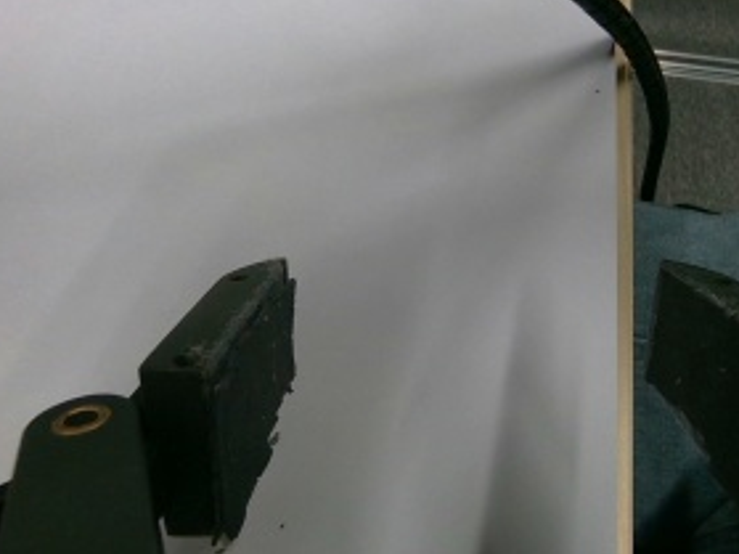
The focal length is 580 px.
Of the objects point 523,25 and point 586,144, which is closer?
point 586,144

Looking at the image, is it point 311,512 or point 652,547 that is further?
point 652,547

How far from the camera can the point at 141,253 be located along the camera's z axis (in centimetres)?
18.8

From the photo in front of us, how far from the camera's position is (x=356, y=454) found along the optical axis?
146mm

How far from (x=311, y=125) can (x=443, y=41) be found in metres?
0.07

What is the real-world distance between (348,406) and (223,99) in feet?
0.45

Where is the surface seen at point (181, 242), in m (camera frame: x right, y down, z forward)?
(-0.059, -0.011, 0.190)

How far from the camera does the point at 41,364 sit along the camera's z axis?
169mm

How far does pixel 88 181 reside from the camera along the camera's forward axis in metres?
0.21

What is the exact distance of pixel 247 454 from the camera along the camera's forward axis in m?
0.08

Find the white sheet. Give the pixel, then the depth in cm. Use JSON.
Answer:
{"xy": [189, 115], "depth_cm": 22.4}

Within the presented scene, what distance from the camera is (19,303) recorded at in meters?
0.18

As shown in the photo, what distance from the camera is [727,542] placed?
23.7cm

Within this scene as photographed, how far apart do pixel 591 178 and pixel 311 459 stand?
12.7 cm

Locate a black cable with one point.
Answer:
(658,99)

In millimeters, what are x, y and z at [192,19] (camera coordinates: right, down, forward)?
(-78, -115, 260)

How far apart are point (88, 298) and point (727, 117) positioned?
1.20m

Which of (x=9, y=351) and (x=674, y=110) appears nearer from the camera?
(x=9, y=351)

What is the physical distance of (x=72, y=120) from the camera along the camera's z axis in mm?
227
